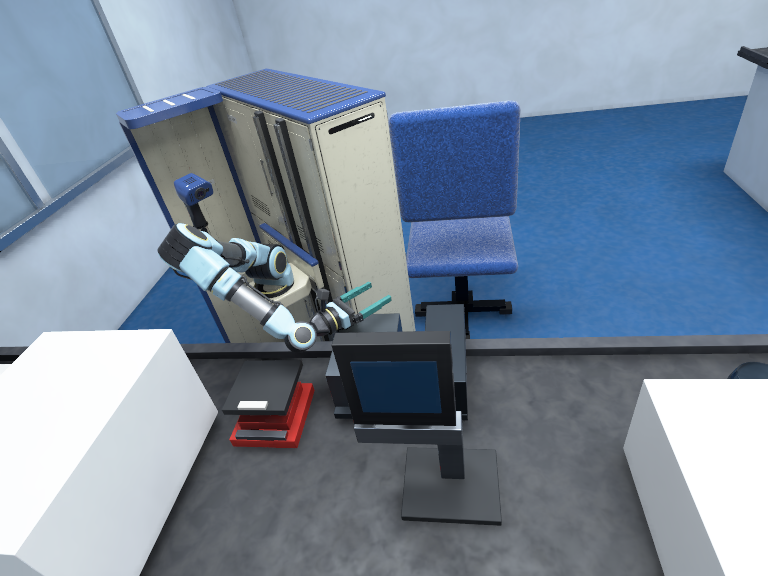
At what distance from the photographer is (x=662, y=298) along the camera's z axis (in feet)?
8.42

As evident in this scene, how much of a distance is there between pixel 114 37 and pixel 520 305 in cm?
317.4

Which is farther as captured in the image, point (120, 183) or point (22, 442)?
point (120, 183)

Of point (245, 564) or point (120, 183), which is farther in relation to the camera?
point (120, 183)

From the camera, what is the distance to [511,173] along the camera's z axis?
1.84 meters

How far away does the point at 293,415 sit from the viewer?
1.16 meters

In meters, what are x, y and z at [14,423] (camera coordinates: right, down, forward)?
(-0.702, 0.257, 0.875)

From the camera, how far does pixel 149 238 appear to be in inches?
133.13

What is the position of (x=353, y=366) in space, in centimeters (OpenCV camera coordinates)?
(-5.3, 13.7, 80.3)

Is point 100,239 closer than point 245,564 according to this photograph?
No

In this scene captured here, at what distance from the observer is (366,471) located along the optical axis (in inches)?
41.22

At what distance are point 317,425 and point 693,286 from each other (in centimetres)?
242.9

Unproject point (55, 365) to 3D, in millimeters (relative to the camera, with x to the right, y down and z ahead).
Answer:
(-710, 167, 995)

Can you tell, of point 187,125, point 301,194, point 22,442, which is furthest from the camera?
point 187,125

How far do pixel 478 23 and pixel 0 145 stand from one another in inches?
164.43

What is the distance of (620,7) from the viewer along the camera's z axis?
14.474 ft

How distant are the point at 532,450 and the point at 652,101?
5.16 metres

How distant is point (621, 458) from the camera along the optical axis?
98.8 cm

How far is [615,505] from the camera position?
91.4 centimetres

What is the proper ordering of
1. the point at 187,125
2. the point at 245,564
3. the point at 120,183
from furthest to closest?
the point at 120,183 > the point at 187,125 > the point at 245,564

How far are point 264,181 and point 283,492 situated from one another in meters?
1.07

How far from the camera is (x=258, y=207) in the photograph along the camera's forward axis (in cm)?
186.6

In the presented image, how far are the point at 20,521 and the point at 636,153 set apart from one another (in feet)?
15.08
